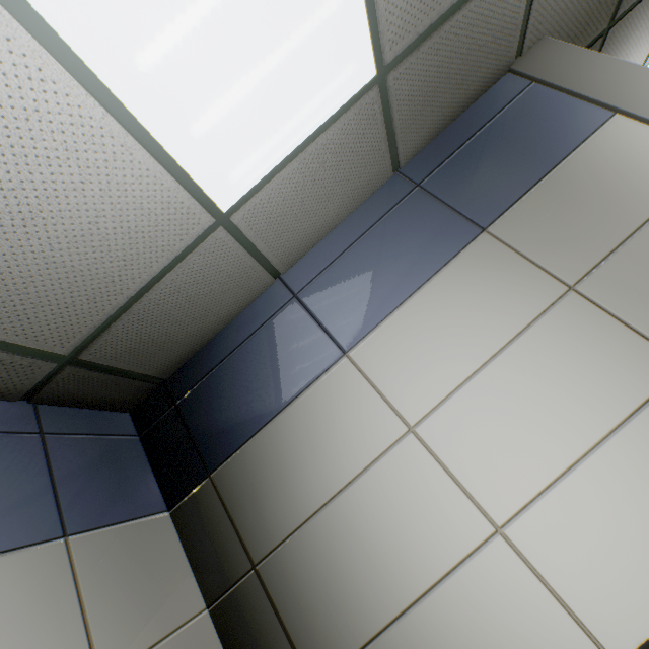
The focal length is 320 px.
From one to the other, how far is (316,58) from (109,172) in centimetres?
90

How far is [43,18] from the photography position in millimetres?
827

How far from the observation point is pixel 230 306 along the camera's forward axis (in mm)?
1979

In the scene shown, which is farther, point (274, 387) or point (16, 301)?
point (274, 387)

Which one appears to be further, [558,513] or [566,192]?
[566,192]

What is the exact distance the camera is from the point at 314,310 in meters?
1.91

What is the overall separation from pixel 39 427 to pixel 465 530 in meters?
1.98

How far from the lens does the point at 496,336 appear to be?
1553 mm

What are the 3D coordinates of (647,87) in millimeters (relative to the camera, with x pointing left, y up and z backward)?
(-1686, 1236, -1694)

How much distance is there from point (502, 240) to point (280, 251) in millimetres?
1209

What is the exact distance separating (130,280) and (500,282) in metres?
1.76

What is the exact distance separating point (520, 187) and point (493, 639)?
6.71 feet

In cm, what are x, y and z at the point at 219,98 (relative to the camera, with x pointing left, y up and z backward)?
(38, 82, -118)

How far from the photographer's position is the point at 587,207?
1.62 meters

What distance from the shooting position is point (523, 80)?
1.98m

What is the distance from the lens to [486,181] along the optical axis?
6.03 feet

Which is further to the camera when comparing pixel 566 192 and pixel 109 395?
pixel 109 395

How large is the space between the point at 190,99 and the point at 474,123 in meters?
1.70

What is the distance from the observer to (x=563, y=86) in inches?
72.9

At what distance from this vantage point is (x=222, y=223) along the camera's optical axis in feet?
5.11

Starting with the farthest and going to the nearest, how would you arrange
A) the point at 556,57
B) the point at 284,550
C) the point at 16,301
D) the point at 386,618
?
the point at 556,57
the point at 284,550
the point at 386,618
the point at 16,301

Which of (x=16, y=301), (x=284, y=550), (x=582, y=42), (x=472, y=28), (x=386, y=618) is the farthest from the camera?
(x=582, y=42)

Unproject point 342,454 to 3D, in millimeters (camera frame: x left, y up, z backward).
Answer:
(-87, -641, -1596)
